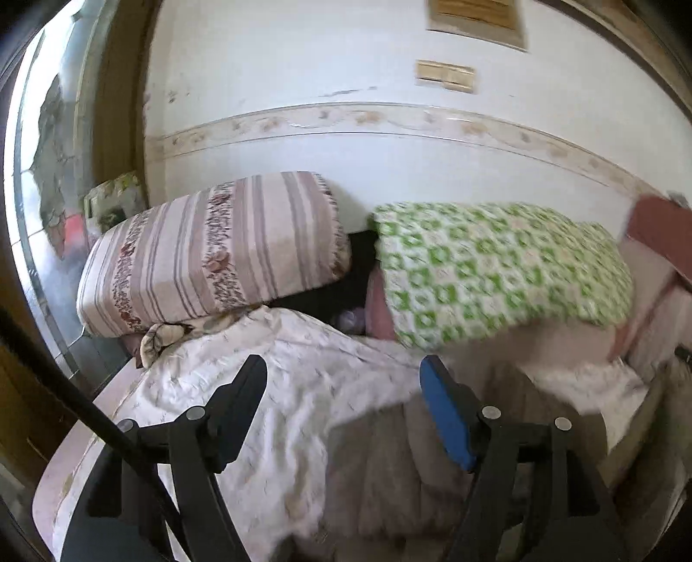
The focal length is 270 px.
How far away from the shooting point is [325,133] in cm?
68.3

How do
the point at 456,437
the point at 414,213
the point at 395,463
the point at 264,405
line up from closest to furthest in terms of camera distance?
the point at 456,437
the point at 395,463
the point at 264,405
the point at 414,213

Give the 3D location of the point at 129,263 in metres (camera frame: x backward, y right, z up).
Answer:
(-0.490, -0.522, 0.060)

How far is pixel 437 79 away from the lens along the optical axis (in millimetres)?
551

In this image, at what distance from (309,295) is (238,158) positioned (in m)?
0.538

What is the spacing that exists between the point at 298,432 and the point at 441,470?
23.7cm

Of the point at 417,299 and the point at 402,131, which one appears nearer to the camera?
the point at 417,299

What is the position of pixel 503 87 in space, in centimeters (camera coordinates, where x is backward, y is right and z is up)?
(-50.8, 47.3, 59.7)

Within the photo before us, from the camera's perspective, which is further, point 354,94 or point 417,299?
point 354,94

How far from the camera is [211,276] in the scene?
1.645ft

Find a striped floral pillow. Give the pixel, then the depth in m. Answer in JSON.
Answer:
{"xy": [208, 251], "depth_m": 0.506}

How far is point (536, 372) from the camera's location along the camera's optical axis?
19.64 inches

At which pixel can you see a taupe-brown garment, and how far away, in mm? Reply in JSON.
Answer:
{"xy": [389, 454], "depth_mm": 294}

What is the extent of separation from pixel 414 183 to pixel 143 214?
797 millimetres

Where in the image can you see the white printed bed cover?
(273, 376)

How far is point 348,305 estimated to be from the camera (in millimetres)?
650

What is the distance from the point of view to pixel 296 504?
27.0cm

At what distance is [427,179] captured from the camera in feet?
2.247

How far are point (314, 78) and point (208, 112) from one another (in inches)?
15.63

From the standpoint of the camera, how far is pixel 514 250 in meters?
0.443

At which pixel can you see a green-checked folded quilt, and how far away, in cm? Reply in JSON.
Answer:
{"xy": [498, 268], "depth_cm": 45.0}
